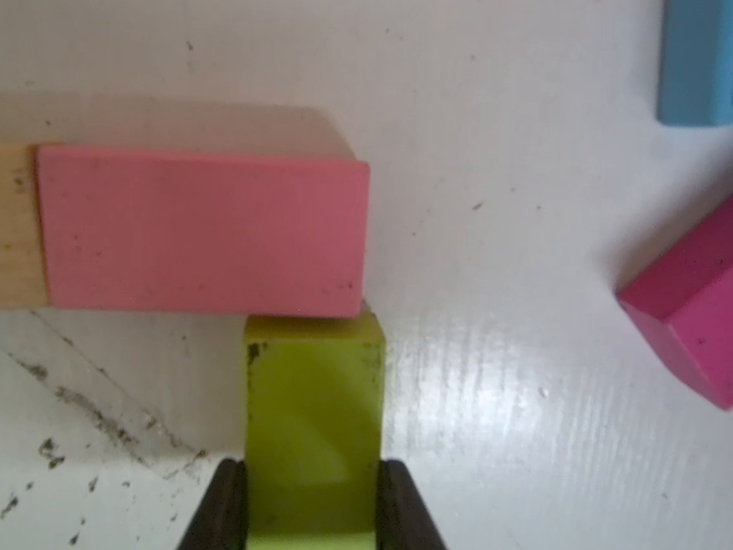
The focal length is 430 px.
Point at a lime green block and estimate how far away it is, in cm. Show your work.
Location: (312, 362)
Edge pixels: (246, 457), (379, 455)
Span in the image = sqrt((379 - 246)^2 + (457 - 455)^2) = 133 px
Real span ≈ 2.7 cm
Distance from the camera = focal length * real span / span in the image = 430 * 2.7 / 133 = 8.7 cm
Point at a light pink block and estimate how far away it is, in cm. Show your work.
Location: (167, 231)
Edge pixels: (42, 225), (364, 242)
Span in the image = sqrt((364 - 42)^2 + (242 - 225)^2) = 322 px
Real span ≈ 5.9 cm
Distance from the camera = focal length * real span / span in the image = 430 * 5.9 / 322 = 7.9 cm
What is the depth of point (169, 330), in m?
0.10
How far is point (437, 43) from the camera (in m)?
0.09
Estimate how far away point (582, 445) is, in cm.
10.9
